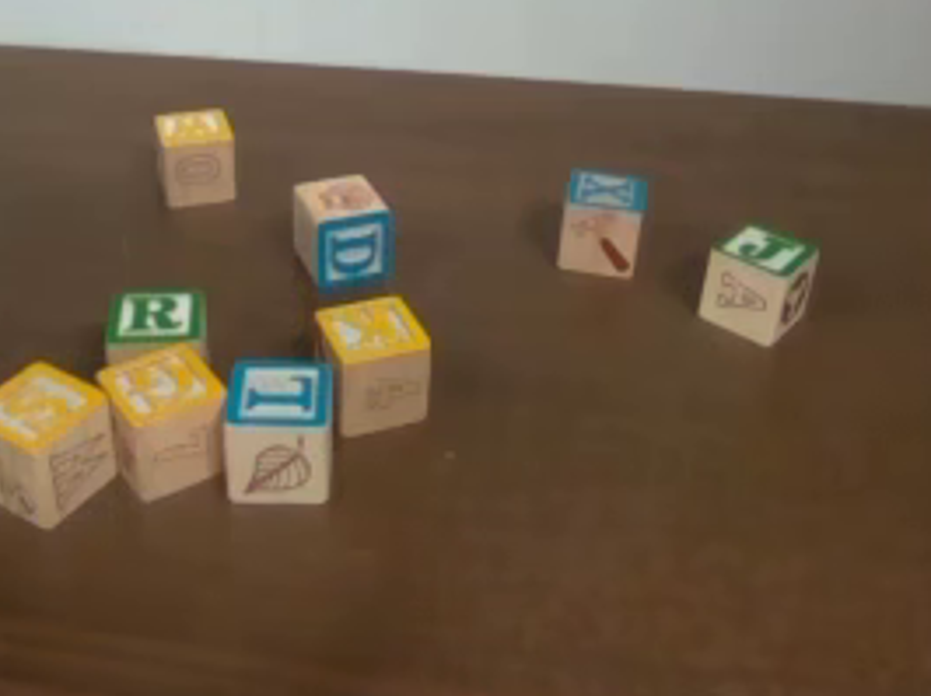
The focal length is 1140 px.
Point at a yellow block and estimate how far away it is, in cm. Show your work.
Pixel: (376, 330)
Edge pixels: (323, 339), (413, 322)
Span in pixels = sqrt((413 - 323)**2 + (339 - 322)**2) = 92 px
Real span ~ 3.0 cm
Depth = focal length * real span / span in pixels = 1140 * 3.0 / 92 = 37.2 cm
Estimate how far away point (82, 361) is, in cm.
40.3
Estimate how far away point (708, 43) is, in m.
0.620
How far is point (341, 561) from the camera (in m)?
0.325
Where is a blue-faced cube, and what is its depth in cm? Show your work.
Pixel: (281, 389)
Edge pixels: (278, 361), (278, 501)
Span in pixels = 501 - 361 = 140 px
Real span ~ 4.2 cm
Depth = focal length * real span / span in pixels = 1140 * 4.2 / 140 = 34.2 cm
